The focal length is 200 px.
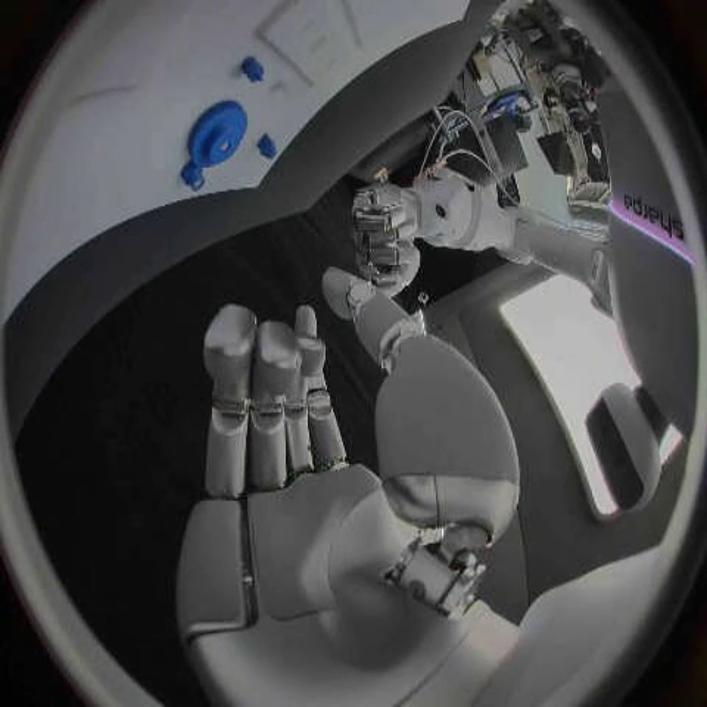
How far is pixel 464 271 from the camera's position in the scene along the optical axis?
287.2 cm

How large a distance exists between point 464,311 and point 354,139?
2.714 m

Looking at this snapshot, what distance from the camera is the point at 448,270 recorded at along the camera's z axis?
2.938 m

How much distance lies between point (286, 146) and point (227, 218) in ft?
0.482

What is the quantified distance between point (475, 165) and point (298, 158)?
1.289 metres

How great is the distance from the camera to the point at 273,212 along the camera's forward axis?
45.5 cm

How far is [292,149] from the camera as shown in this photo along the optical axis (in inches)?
10.35

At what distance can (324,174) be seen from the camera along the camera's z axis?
1.606 ft

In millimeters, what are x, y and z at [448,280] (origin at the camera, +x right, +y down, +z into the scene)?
(1660, -966, 3018)

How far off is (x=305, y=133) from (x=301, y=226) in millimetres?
1112

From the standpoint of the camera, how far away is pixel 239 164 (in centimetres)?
18.9

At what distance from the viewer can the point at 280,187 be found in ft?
1.197

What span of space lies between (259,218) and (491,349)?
224.0cm

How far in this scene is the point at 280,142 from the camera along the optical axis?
0.699 feet

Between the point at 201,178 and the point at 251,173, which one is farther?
the point at 251,173

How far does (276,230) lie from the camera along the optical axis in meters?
1.023

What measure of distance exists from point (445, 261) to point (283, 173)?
320.2 centimetres

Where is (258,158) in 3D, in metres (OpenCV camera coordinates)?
(-0.128, -0.219, 0.211)

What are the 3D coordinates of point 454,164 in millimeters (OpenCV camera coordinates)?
(697, -1005, 987)
